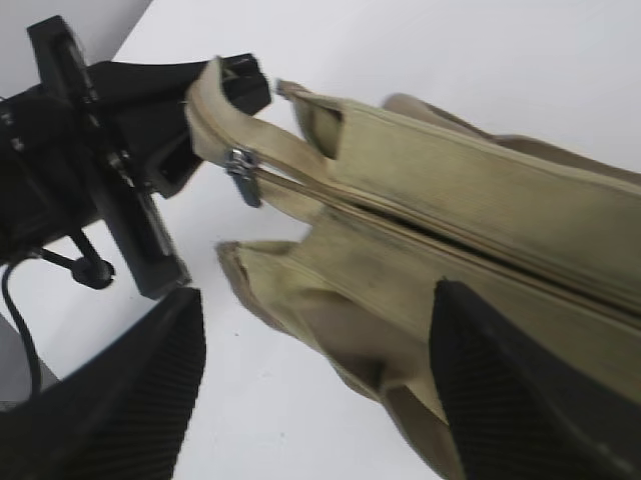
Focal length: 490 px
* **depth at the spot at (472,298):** 11 centimeters
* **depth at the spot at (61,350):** 50 centimeters
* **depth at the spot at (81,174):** 23 centimeters
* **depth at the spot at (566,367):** 8 centimeters
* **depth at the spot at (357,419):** 36 centimeters
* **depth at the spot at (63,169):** 23 centimeters
